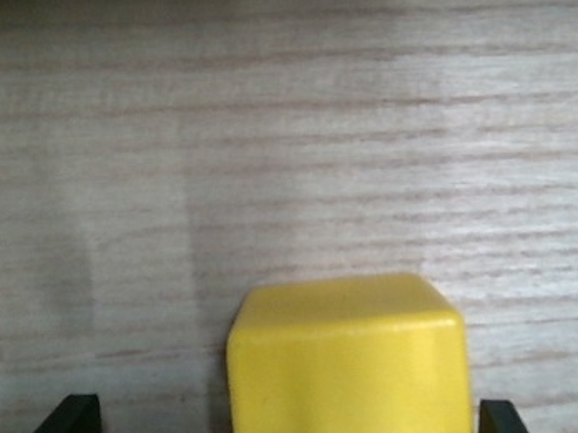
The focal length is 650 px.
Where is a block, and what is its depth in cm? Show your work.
Pixel: (351, 374)
Edges: (234, 428), (471, 405)
Span in pixels = √((471 - 234)² + (428 - 405)²) = 238 px
True span ≈ 4.9 cm
Depth = focal length × true span / span in pixels = 650 × 4.9 / 238 = 13.4 cm
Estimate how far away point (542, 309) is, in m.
0.183
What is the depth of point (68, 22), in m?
0.171
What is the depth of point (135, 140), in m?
0.174
